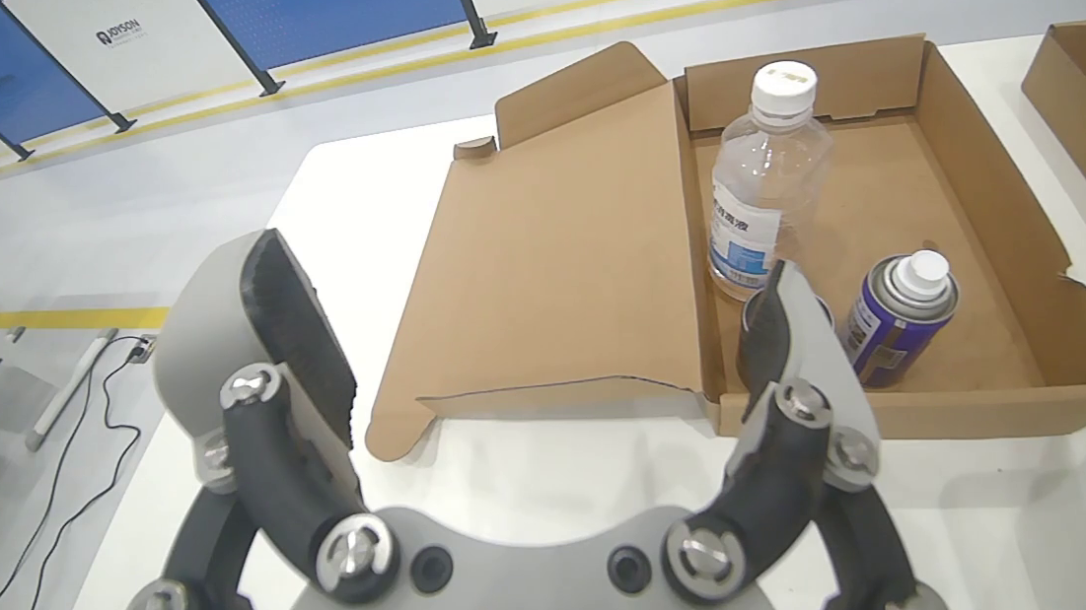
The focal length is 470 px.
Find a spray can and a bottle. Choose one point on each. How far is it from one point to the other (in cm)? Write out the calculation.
Spray can: pixel (909, 297), depth ≈ 23.2 cm
Bottle: pixel (773, 156), depth ≈ 25.3 cm
Difference across the image ≈ 9.6 cm
Depth difference = 25.3 - 23.2 = 2.1 cm
Straight-line distance = √(difference across the image² + depth difference²) = √(9.6² + 2.1²) = 9.8 cm
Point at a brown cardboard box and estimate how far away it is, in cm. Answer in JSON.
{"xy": [563, 286], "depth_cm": 37.0}
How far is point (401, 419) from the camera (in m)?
0.372
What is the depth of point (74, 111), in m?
3.343
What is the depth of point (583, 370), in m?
0.318
